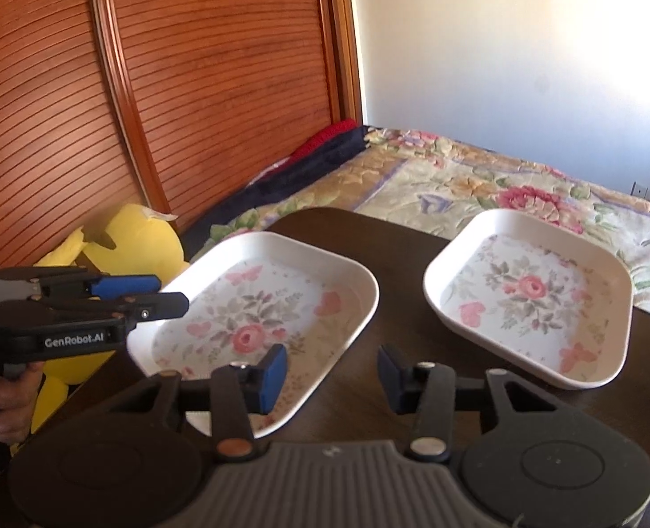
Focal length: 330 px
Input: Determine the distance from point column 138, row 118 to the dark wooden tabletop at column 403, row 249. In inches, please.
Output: 23.4 inches
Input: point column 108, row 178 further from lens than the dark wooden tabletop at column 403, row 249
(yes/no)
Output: Yes
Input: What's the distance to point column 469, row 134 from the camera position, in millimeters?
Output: 1608 millimeters
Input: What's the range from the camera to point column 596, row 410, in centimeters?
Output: 12.4 centimeters
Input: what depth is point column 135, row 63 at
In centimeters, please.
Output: 48.3 centimeters
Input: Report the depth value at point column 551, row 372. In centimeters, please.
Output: 13.4 centimeters
